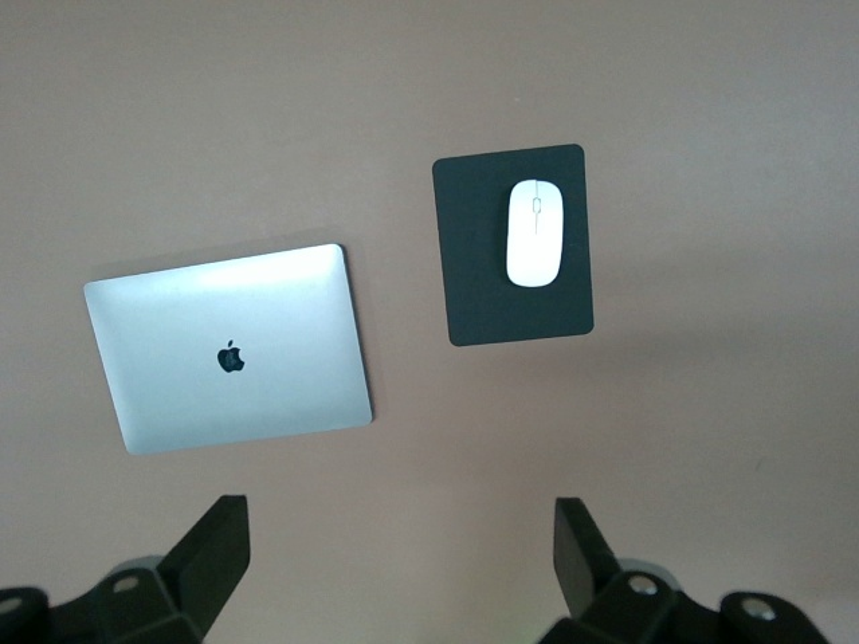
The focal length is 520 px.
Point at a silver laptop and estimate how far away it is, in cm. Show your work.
Location: (236, 349)
Edges: (105, 372), (356, 333)
Apparent span = √((356 - 105)² + (372 - 333)²) = 254 px
Actual span ≈ 30.4 cm
Distance from the camera = focal length · actual span / apparent span = 520 · 30.4 / 254 = 62.2 cm
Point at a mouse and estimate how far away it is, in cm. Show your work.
Location: (534, 213)
Edges: (532, 287), (538, 179)
Apparent span = √((538 - 532)² + (287 - 179)²) = 108 px
Actual span ≈ 11.3 cm
Distance from the camera = focal length · actual span / apparent span = 520 · 11.3 / 108 = 54.4 cm
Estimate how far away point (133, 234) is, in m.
0.59
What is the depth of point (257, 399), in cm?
60.7
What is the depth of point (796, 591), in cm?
64.2
